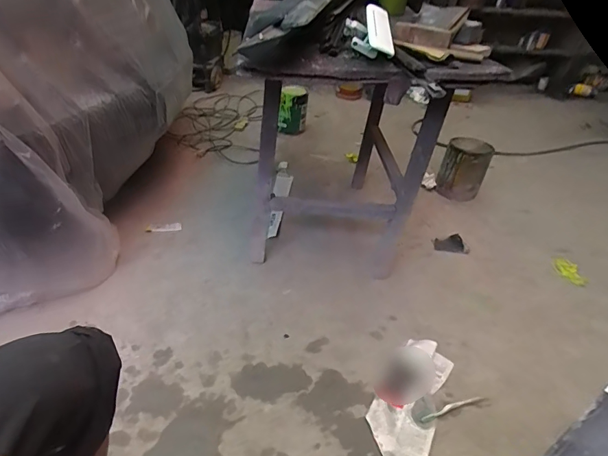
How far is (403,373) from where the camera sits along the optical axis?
3.207ft

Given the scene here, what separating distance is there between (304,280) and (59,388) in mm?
944

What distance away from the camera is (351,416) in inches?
36.33

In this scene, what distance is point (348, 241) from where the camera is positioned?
1.44 metres

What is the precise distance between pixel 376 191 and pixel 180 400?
1.25 m

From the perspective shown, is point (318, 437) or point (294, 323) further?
point (294, 323)

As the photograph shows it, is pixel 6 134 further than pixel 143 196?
No

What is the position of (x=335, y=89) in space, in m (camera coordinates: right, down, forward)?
(0.192, -0.911, 2.811)

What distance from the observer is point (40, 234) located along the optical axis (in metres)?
0.94

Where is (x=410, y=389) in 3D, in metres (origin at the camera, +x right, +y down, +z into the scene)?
(0.228, 0.358, 0.960)

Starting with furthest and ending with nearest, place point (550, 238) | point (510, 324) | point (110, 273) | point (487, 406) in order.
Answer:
point (550, 238) > point (510, 324) > point (110, 273) > point (487, 406)

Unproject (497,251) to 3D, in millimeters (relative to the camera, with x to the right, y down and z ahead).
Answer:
(651, 81, 1546)

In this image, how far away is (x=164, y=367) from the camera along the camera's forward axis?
952 millimetres

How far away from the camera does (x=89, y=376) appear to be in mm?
381

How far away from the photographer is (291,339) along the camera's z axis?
1.07 m

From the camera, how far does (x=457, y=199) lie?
1.83 metres

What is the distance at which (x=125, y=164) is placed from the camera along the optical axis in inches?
49.14

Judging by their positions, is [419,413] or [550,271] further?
[550,271]

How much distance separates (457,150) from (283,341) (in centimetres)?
118.2

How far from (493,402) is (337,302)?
43.0 centimetres

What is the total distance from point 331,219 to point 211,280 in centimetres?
47.9

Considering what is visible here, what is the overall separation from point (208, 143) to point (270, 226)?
0.77 meters

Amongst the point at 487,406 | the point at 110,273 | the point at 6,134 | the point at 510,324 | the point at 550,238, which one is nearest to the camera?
the point at 6,134
